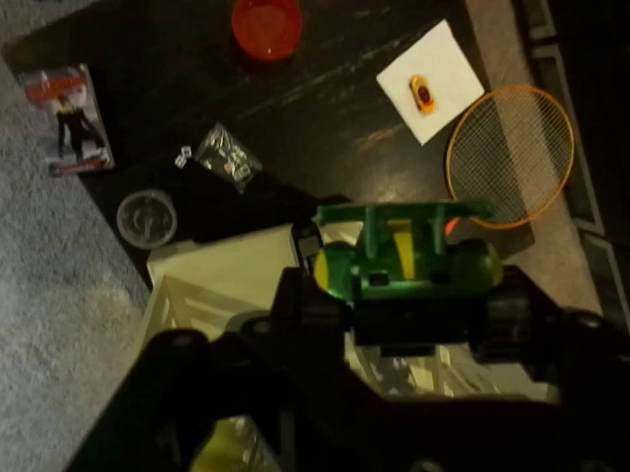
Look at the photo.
the green toy car @ column 406, row 262 range from camera = 14.7 cm
camera depth of point column 594, row 252 = 159.7 cm
farther object (point column 600, row 141 | point column 556, row 149) = point column 600, row 141
distance camera to point column 502, row 56 = 140.7 cm
